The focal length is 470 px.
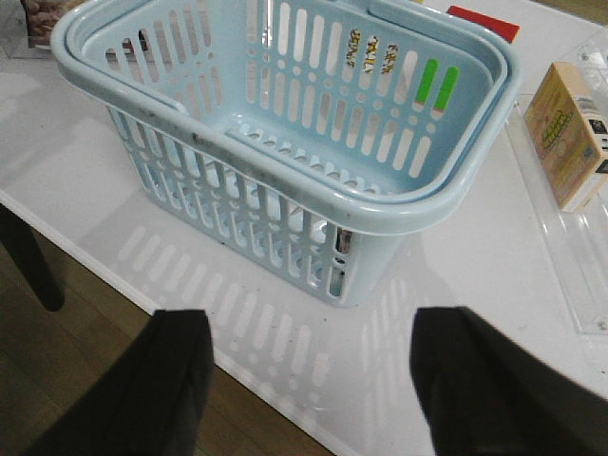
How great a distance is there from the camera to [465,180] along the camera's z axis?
278mm

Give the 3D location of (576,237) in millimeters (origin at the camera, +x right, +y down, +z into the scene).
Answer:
(287, 22, 492)

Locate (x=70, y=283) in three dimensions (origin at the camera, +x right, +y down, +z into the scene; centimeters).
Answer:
(-61.1, 17.7, 125.0)

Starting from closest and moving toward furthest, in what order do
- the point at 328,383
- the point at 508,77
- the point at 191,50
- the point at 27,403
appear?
the point at 508,77, the point at 328,383, the point at 191,50, the point at 27,403

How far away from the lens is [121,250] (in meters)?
0.447

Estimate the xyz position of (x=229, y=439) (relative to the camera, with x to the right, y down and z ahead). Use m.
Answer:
(-0.158, 0.489, 1.036)

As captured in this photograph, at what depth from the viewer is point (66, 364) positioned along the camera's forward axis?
1118 millimetres

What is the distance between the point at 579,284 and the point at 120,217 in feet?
1.494

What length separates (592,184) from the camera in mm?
472

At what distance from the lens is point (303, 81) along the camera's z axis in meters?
0.488

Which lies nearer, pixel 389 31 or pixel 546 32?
pixel 389 31

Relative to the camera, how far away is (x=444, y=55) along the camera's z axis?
393 mm

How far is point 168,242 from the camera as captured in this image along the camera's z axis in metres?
0.456

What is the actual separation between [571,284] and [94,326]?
3.554 feet

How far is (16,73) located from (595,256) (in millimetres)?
704

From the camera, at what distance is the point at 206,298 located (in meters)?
0.421

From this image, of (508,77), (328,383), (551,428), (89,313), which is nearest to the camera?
(551,428)

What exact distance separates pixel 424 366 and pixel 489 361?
16 mm

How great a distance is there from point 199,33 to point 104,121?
0.573ft

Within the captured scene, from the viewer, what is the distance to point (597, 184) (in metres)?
0.472

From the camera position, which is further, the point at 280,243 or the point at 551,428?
the point at 280,243

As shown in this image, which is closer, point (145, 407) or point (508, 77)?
point (145, 407)

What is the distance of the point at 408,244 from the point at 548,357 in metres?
0.155
